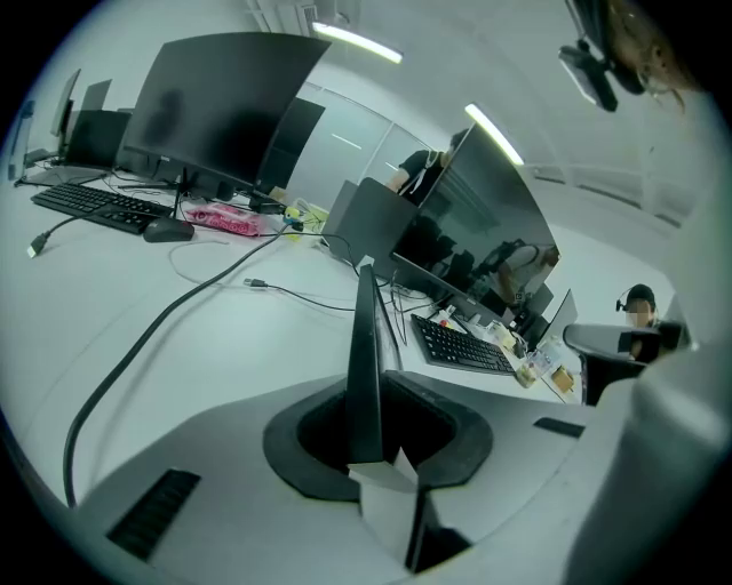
- lens-to-surface at (279, 267) distance (centimeters): 31
- the surface at (273, 160) camera range (centimeters): 53
- camera range to the surface at (248, 367) (centimeters): 14
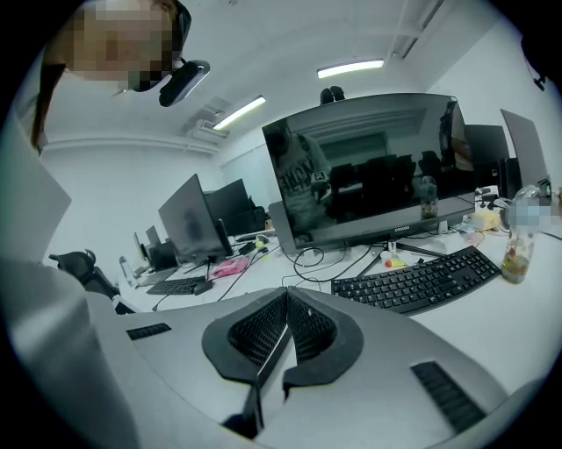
- lens-to-surface at (372, 146) distance (centimeters): 26
- the surface at (229, 249) camera range (centimeters): 57
- camera range to the surface at (210, 214) (centimeters): 49
